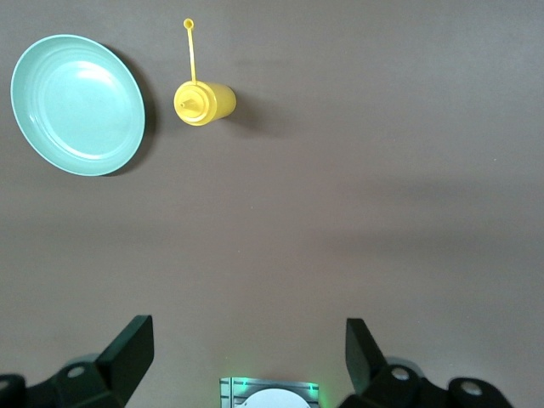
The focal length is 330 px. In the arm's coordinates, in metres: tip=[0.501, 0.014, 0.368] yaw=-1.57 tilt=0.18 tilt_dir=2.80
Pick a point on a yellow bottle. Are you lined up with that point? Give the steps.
Yellow bottle: pixel (201, 102)
Where the gripper would land: (278, 177)
Error right in the picture ≈ -0.076 m
Error up in the picture ≈ 0.111 m
Picture right, in the arm's axes = (cos(yaw), sin(yaw)) = (cos(-1.57), sin(-1.57)) = (0.001, -1.000)
Picture up, in the arm's axes = (-sin(yaw), cos(yaw)) = (1.000, 0.001)
Move = error right × picture right + error up × picture up = -0.076 × (0.001, -1.000) + 0.111 × (1.000, 0.001) = (0.111, 0.076) m
New position = tip + move = (0.501, 0.014) + (0.111, 0.076) = (0.612, 0.090) m
Distance to move = √(0.111² + 0.076²) = 0.135 m
Lined up (within 0.02 m)? 0.135 ≥ 0.02, so no
